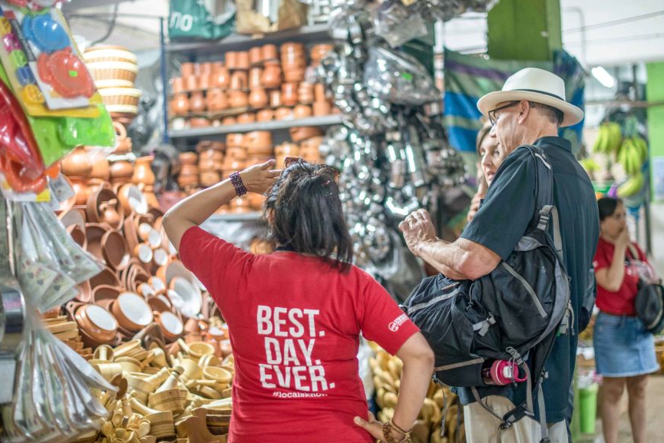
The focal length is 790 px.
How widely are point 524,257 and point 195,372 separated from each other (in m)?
1.93

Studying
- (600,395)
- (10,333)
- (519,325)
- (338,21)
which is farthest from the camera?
(600,395)

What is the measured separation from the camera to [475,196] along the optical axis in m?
3.65

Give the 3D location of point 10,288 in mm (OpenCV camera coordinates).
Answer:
(-779, 162, 1906)

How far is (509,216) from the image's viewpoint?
2.37m

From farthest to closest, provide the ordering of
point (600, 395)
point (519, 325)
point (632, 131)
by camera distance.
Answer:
point (632, 131)
point (600, 395)
point (519, 325)

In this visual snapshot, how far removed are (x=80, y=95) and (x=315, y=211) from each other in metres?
0.67

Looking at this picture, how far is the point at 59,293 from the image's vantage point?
201cm

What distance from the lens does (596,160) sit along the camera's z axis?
1618 centimetres

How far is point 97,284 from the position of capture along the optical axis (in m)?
4.27

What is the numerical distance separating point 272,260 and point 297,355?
0.25 m

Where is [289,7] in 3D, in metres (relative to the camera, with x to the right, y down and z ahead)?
(-0.36, -1.78, 6.57)

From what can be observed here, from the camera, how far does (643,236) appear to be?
1438cm

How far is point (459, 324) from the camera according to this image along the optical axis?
2.42 metres

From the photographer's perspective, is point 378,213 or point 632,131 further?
point 632,131

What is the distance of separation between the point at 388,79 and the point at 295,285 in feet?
10.6

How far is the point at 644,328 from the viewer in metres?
4.73

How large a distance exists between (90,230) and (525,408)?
9.56 feet

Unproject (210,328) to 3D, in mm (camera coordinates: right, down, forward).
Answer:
(-714, 633, 4640)

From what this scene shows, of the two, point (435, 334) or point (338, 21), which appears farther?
point (338, 21)

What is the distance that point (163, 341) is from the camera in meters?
4.17

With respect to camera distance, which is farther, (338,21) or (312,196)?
(338,21)

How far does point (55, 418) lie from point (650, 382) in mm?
7456
